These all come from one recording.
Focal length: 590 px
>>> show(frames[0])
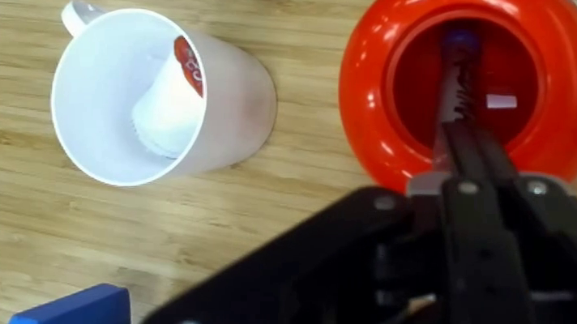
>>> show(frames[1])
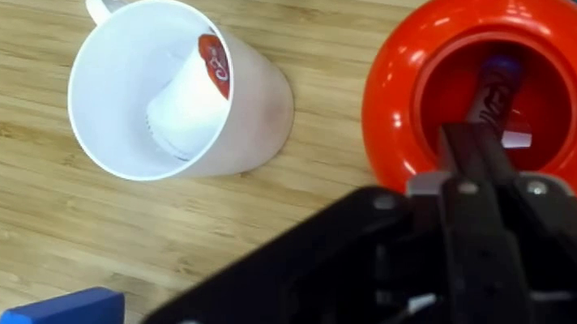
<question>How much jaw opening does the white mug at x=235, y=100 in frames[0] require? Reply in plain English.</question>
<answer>Width-wise, the white mug at x=235, y=100 in frames[0] comes in at 6.8 centimetres.</answer>
